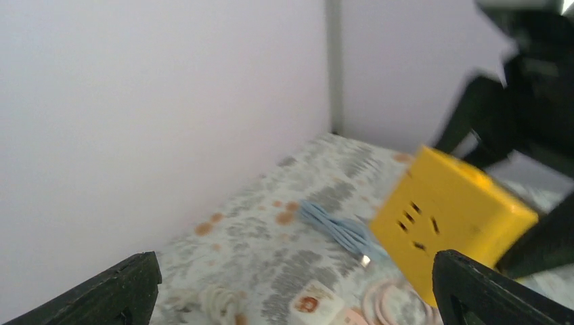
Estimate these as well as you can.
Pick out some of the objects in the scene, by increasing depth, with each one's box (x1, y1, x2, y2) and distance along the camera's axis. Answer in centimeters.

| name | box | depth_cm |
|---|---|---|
| white square box | [289, 280, 345, 325] | 37.9 |
| beige cable bundle | [172, 284, 245, 325] | 44.8 |
| pink cable | [361, 280, 441, 325] | 47.6 |
| blue cable bundle | [299, 200, 389, 261] | 55.1 |

